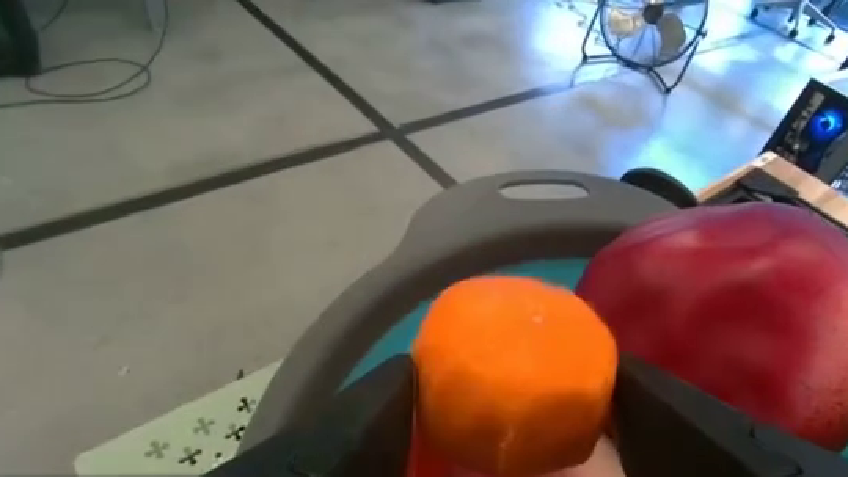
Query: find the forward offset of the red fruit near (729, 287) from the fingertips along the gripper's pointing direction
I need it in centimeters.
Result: Roughly 1.6 centimeters ahead of the tips.
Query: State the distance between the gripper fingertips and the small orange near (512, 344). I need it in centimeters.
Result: Close to 1.9 centimeters.
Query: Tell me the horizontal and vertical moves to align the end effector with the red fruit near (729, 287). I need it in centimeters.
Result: The offset is 5.0 centimeters to the right and 1.5 centimeters up.
